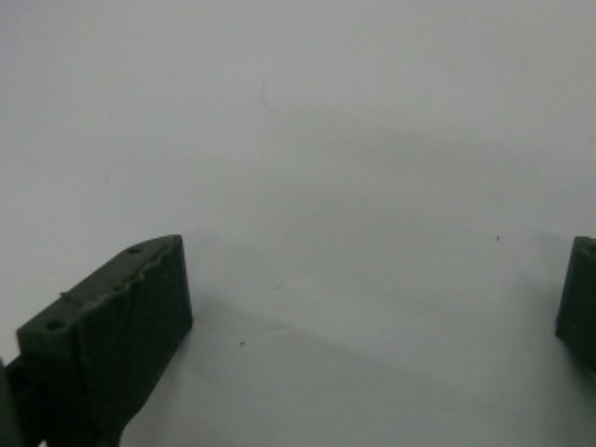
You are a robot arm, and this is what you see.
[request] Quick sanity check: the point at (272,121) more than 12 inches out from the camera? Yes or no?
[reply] no
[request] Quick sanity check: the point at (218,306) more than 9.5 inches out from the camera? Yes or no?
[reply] no
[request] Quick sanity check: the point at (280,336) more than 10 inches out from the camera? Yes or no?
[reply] no
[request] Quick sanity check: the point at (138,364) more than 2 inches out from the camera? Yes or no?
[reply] yes
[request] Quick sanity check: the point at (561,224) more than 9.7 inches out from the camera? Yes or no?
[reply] no
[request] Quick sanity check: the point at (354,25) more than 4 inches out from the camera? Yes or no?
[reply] yes
